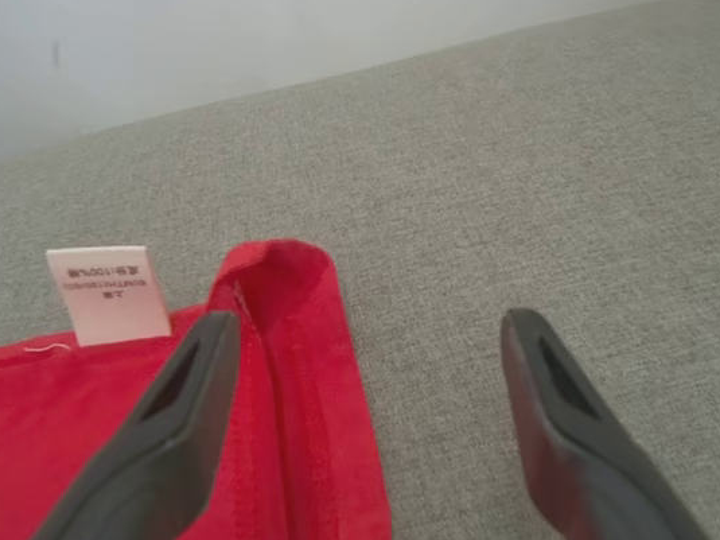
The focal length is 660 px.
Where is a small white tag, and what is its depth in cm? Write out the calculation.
Location: (109, 294)
Edge pixels: (62, 299), (160, 285)
Apparent size = √((160 - 62)² + (299 - 285)²) = 99 px
True size ≈ 2.6 cm
Distance from the camera = focal length × true size / apparent size = 660 × 2.6 / 99 = 17.3 cm
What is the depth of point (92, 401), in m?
0.17
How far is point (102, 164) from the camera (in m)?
0.28
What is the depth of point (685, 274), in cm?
18.8
